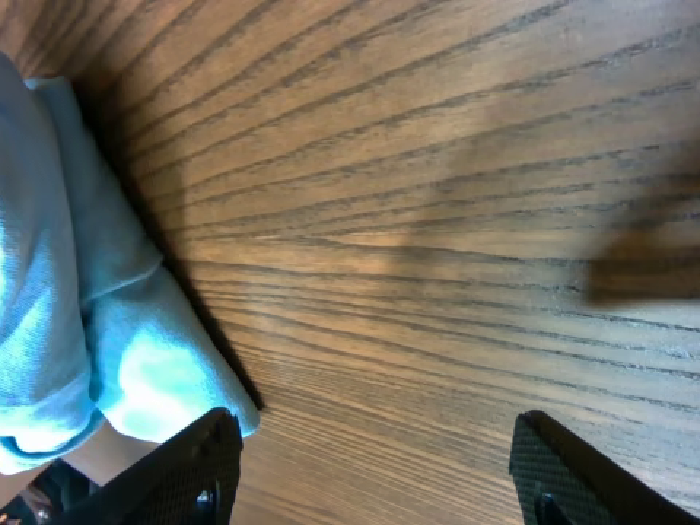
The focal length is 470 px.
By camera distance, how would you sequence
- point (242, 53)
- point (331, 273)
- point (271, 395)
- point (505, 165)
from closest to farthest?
point (505, 165) → point (242, 53) → point (331, 273) → point (271, 395)

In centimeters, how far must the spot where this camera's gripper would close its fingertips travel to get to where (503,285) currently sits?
4.6

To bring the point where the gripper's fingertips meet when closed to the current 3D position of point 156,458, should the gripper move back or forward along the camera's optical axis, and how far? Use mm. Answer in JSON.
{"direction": "back", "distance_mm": 23}

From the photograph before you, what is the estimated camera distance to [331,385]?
0.597 ft

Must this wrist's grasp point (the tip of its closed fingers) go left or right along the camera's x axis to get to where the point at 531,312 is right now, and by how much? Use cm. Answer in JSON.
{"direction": "right", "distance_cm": 3.9}

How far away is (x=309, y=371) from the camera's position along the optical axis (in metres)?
0.186

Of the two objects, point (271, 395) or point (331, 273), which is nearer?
point (331, 273)

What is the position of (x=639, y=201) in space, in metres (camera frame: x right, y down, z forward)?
(0.054, -0.011, 0.084)

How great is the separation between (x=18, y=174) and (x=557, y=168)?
14.7 centimetres

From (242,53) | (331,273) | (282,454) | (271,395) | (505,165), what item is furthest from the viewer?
(282,454)

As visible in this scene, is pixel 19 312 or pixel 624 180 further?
pixel 19 312

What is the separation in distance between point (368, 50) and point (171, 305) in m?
0.141

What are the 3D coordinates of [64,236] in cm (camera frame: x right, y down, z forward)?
(-9.4, -0.8, 16.1)

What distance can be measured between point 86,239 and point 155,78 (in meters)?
0.068

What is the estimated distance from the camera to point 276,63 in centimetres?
11.8

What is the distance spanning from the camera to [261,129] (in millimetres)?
133

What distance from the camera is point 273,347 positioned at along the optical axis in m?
0.194

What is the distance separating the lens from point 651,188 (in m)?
0.082

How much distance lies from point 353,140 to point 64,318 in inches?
4.89

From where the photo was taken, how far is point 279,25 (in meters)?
0.111

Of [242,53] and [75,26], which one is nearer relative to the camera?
[242,53]

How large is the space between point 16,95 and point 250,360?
0.418ft

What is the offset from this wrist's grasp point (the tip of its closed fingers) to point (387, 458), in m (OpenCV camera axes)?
(0.010, 0.043, 0.092)

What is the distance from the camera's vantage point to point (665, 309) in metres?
0.091

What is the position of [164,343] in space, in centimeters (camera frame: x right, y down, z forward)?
(-7.6, 3.3, 19.7)

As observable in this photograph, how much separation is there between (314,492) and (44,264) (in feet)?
0.565

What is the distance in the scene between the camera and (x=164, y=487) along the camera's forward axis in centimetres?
6.6
